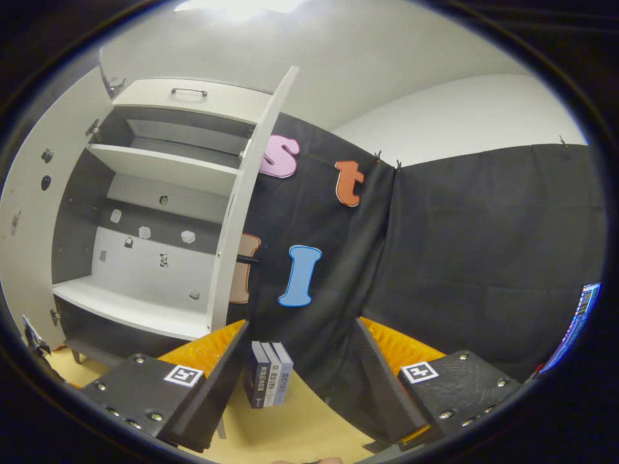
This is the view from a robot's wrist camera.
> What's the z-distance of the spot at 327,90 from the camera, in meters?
1.350 meters.
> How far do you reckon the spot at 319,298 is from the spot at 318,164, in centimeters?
About 73.2 centimeters, straight-line.
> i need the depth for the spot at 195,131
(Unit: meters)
I'd say 0.500 meters.
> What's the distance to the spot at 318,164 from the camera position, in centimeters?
95.4 centimeters from the camera.
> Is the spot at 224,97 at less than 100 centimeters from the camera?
yes
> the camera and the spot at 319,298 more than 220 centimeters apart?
no
